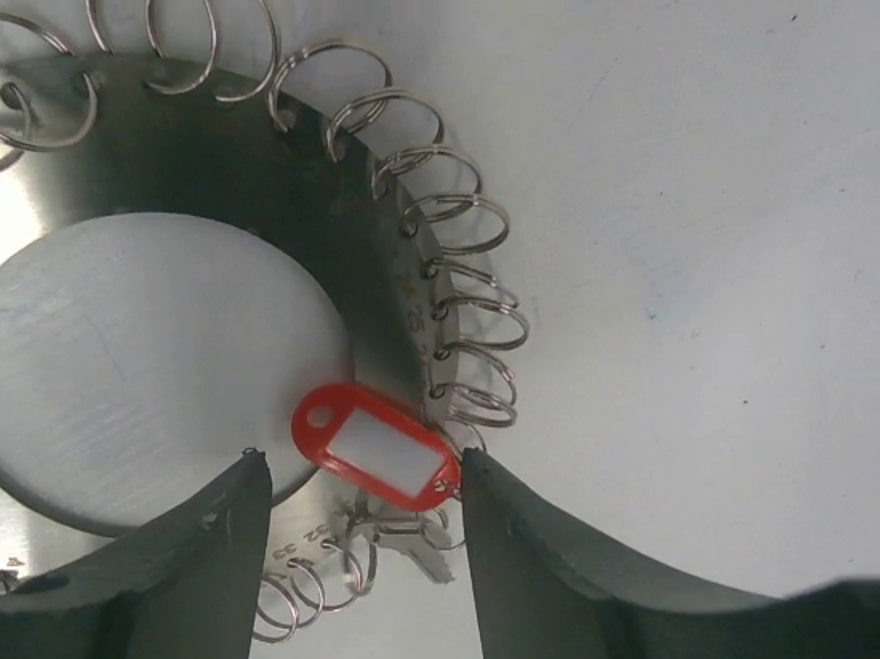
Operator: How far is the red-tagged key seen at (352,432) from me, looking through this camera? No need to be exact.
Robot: approximately 15 cm
